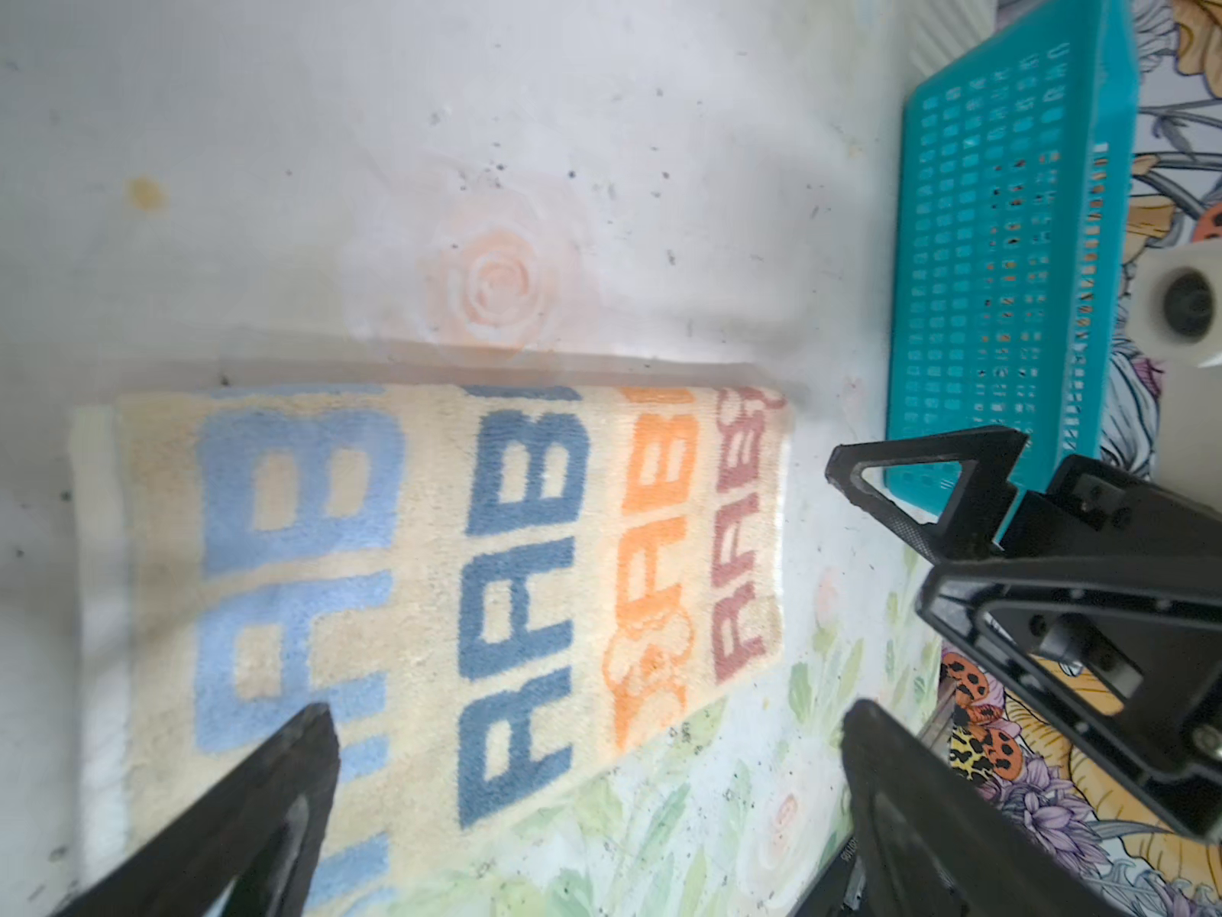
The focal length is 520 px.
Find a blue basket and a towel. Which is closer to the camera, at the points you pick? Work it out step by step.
Blue basket: at (1020, 125), depth ≈ 30.8 cm
Towel: at (486, 565), depth ≈ 15.2 cm
Compare the depths: 15.2 < 30.8
Closer to the camera: towel
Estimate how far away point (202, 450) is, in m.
0.108
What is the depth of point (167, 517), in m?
0.108
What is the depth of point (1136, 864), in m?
0.537
